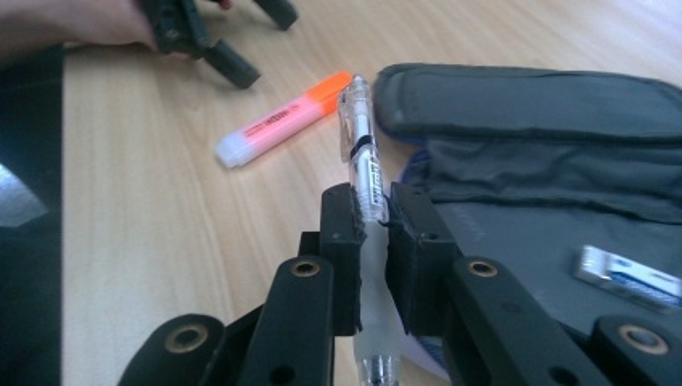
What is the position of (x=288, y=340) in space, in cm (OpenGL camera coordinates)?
(-0.8, -2.2, -5.2)

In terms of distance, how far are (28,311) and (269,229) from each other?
0.609 feet

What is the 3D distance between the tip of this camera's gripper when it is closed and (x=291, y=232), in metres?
0.111

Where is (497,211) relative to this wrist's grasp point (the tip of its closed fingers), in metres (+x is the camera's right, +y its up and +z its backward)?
(0.088, -0.005, -0.101)

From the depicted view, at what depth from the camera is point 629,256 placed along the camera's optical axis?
0.643 ft

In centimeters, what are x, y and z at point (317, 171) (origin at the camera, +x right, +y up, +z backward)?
(-1.6, 1.5, -24.1)

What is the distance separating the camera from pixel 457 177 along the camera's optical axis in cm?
22.1

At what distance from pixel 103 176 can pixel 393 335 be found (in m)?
0.243

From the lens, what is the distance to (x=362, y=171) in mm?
97

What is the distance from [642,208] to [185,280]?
27.7 cm

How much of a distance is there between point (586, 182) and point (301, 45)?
253mm

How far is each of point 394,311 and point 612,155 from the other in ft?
0.669

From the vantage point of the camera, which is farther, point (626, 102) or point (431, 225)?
point (626, 102)

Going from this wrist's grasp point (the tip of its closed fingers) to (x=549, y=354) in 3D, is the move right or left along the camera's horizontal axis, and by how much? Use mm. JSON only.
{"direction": "right", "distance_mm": 20}

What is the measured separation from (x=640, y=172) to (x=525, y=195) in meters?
0.068

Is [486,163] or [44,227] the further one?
[44,227]

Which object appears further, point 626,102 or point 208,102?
point 208,102

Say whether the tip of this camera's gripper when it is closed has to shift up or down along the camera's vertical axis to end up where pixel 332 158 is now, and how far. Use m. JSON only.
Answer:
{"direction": "up", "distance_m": 0.031}

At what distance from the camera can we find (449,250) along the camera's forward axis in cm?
7.2

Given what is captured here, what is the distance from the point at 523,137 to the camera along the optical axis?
0.214 m

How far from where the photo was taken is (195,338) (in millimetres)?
56

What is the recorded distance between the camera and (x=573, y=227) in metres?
0.208

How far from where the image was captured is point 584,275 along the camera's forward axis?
0.186 metres

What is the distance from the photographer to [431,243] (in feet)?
0.236

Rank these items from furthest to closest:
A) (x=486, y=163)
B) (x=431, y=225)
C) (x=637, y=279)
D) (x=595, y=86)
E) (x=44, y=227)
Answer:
1. (x=44, y=227)
2. (x=595, y=86)
3. (x=486, y=163)
4. (x=637, y=279)
5. (x=431, y=225)

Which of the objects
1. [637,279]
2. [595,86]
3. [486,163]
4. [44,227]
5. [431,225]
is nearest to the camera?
[431,225]

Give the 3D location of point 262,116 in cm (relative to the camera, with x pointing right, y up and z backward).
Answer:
(-5.6, 5.5, -25.4)
